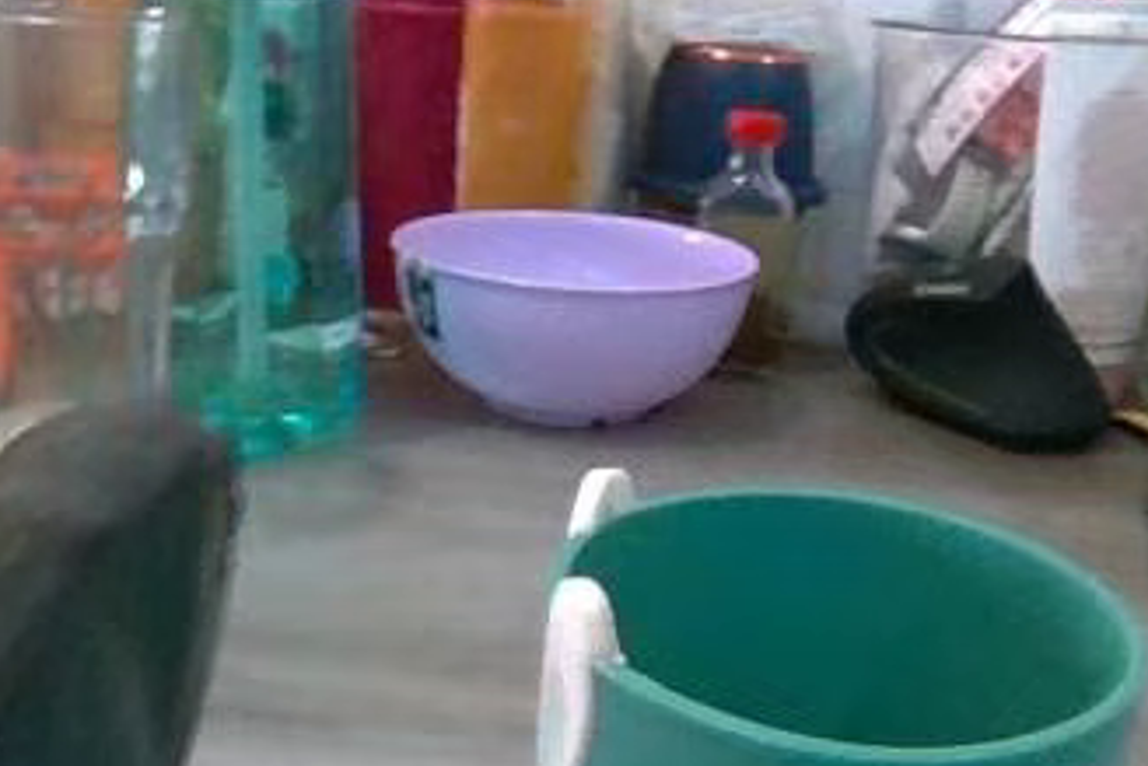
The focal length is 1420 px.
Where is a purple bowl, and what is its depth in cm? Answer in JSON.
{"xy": [572, 316], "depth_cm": 50.0}
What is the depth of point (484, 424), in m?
0.535
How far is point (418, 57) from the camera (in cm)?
62.3
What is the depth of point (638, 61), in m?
0.652
